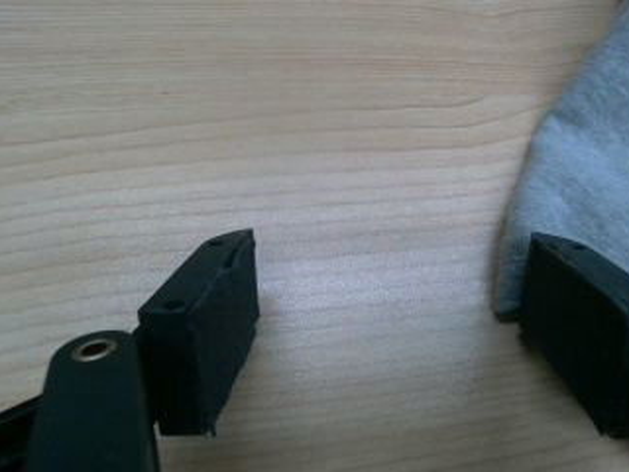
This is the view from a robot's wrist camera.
Operator: Does the gap between the lens and the surface at column 193, row 71 exceed 9 inches? Yes or no?
Robot: No
Operator: farther from camera: the surface at column 319, row 238 or the surface at column 571, row 341?
Robot: surface at column 319, row 238
Operator: Which of these is closer to the viewer: the surface at column 187, row 124 or the surface at column 576, row 254?
Robot: surface at column 576, row 254
Operator: The surface at column 187, row 124 is how far from the surface at column 614, row 380? I need it in inches. Digits only.
Robot: 5.1
Operator: If I drew a straight line from the surface at column 576, row 254 to the surface at column 54, row 132, how long would it be? I need it in inches. Digits only.
Robot: 5.9
Operator: camera distance: the surface at column 614, row 380 less than the surface at column 54, row 132? Yes or no?
Robot: Yes
